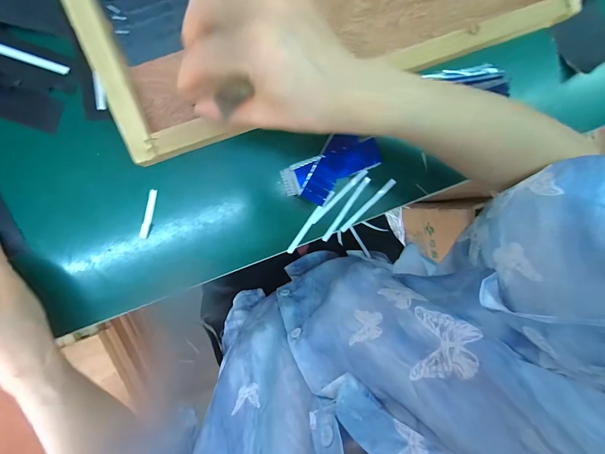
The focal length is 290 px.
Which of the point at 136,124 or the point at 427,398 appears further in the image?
the point at 136,124

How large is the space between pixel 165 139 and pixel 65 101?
3.80 inches

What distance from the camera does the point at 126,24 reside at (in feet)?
0.833

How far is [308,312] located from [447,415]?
0.566 feet

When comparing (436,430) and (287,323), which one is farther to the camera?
(287,323)

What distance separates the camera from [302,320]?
323mm

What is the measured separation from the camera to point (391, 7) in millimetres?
296

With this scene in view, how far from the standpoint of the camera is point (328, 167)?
280mm

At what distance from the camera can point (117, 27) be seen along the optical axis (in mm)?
251

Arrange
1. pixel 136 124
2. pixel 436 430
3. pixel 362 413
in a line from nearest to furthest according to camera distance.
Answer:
1. pixel 436 430
2. pixel 362 413
3. pixel 136 124

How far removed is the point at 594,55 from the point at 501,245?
0.302 metres

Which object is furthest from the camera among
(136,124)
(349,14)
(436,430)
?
(349,14)

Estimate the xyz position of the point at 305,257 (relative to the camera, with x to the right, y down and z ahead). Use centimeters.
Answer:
(0.5, 4.9, 46.1)

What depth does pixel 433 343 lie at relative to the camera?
19.7cm

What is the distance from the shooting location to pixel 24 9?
9.76 inches

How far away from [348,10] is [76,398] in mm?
438

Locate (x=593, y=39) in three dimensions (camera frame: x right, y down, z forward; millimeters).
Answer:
(319, -205, 321)

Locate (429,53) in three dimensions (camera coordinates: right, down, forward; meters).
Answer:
(0.128, -0.175, 0.295)

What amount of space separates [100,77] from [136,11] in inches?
2.76

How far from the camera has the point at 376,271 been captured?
29.0 cm

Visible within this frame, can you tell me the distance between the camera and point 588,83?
343mm

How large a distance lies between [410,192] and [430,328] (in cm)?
16.5

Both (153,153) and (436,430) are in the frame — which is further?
(153,153)
